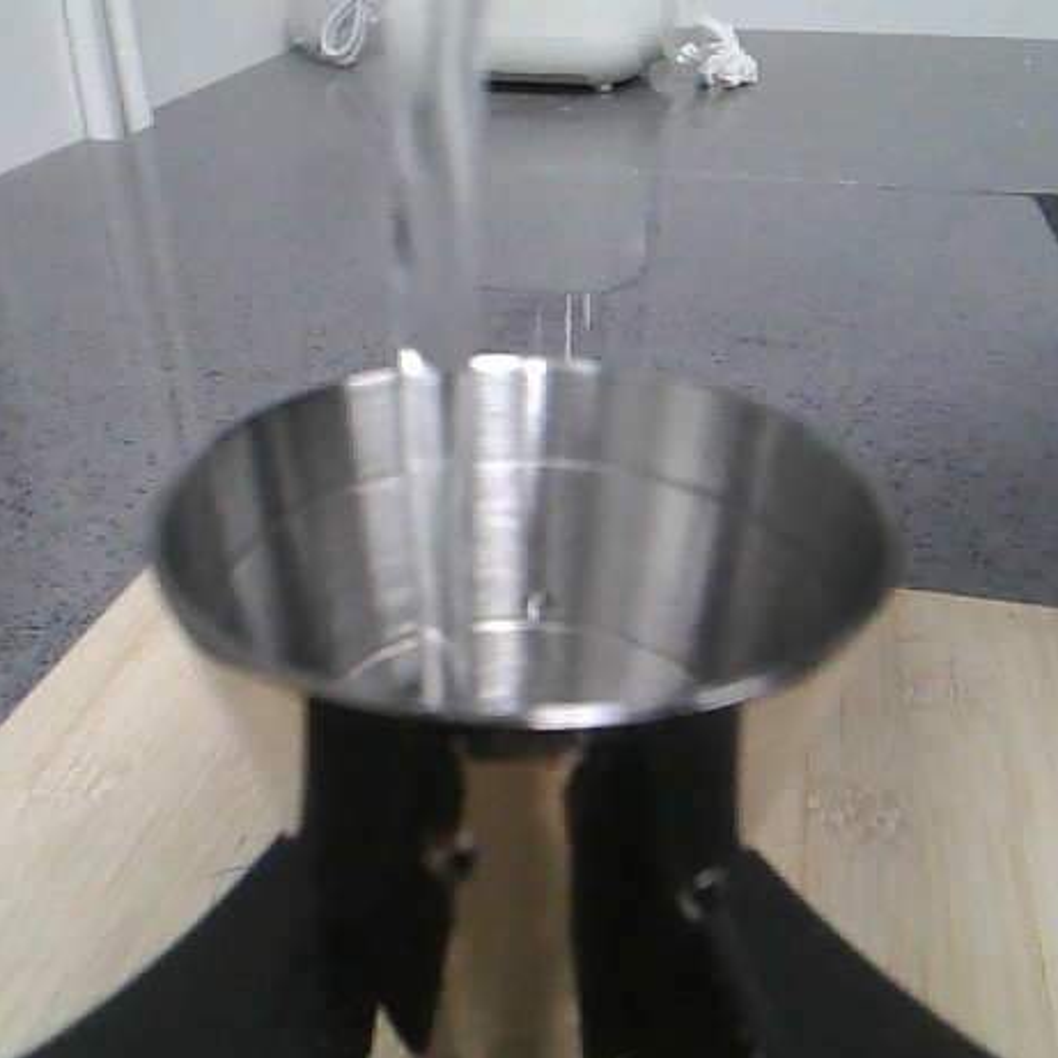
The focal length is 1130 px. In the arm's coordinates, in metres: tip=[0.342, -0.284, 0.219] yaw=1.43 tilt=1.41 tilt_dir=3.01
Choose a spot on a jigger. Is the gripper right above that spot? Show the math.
Jigger: at (659, 551)
Spot straight below the gripper: (506, 826)
Gap right in the image ≈ 0.014 m
Gap up in the image ≈ -0.001 m
Image right, in the arm's axes = (cos(yaw), sin(yaw)) = (cos(1.43), sin(1.43)) = (0.140, 0.990)
Image up, in the arm's axes = (-sin(yaw), cos(yaw)) = (-0.990, 0.140)
Move = gap right × image right + gap up × image up = 0.014 × (0.140, 0.990) + (-0.001) × (-0.990, 0.140) = (0.003, 0.014) m
Target = tip + move = (0.342, -0.284) + (0.003, 0.014) = (0.345, -0.270) m
Distance to move = √(0.003² + 0.014²) = 0.014 m
Lined up (within 0.02 m)? 0.014 < 0.02, so yes
